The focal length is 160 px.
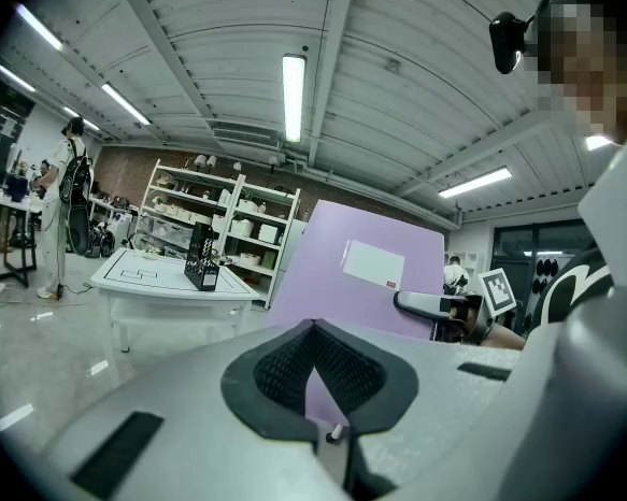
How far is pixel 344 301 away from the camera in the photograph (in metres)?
0.229

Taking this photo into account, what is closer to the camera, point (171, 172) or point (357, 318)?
point (357, 318)

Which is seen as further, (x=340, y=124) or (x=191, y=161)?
(x=191, y=161)

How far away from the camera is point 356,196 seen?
3.359m

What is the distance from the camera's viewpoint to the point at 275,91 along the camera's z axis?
153.3 centimetres

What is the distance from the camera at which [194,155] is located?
3.015 meters

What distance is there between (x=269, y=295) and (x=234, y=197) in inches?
67.76

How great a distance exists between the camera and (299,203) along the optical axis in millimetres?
3246

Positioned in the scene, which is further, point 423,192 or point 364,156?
point 423,192

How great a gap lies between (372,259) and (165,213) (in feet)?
11.695

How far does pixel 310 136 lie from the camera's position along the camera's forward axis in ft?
6.875

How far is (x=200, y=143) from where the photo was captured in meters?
2.964

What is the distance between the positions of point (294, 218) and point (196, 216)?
5.775 ft

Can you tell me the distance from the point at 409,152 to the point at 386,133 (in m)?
0.499

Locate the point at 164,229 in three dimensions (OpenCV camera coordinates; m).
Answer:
(-2.702, -0.343, 2.301)

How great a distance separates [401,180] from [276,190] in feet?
8.112

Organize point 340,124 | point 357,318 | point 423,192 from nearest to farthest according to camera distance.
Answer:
1. point 357,318
2. point 340,124
3. point 423,192

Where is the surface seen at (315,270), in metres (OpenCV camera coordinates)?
(0.003, 0.031, 0.249)

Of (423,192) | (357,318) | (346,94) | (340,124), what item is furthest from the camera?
(423,192)

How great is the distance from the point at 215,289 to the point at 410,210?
12.604ft

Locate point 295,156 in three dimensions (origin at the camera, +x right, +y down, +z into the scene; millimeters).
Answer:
(-341, -1775, 2771)

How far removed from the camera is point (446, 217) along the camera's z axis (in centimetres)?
357.0

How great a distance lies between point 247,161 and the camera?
9.898ft
